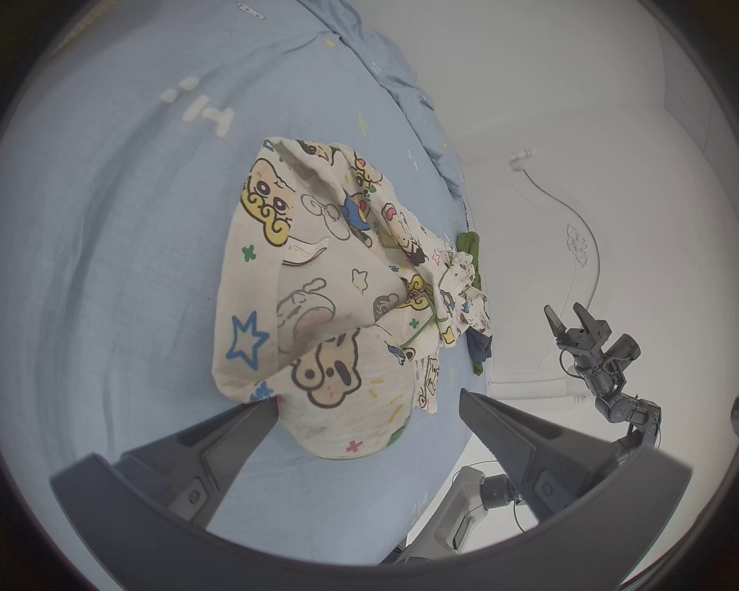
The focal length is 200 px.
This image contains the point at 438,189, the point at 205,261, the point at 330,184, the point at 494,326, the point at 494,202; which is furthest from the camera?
the point at 494,202

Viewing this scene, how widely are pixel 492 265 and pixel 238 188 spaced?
3.575 feet

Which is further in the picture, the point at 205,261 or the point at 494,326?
the point at 494,326

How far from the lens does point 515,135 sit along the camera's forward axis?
1.02 meters

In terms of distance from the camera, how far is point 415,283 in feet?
0.64

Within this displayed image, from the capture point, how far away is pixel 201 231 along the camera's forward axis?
0.08 m

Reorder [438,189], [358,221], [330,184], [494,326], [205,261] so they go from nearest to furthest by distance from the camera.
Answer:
[205,261] < [330,184] < [358,221] < [438,189] < [494,326]

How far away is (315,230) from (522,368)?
3.260 ft

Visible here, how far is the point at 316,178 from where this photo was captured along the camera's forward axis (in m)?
0.12

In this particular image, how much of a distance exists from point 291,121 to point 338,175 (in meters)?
0.07

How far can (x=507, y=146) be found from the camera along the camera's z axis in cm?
105.0

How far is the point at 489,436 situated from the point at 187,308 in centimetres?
13.9

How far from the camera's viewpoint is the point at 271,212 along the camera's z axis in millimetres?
98

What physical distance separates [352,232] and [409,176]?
278 millimetres

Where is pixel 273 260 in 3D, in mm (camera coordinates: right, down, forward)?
(-53, -20, 102)

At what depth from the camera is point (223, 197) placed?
0.279 feet

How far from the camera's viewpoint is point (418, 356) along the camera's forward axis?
166 millimetres

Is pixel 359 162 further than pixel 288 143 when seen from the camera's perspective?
Yes

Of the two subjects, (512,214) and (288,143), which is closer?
(288,143)

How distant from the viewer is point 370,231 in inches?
6.74

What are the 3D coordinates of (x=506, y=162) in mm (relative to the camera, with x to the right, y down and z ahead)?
(874, -852, 968)

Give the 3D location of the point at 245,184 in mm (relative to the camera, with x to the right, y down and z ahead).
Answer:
(-65, -59, 86)

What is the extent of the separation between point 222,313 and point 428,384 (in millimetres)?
244
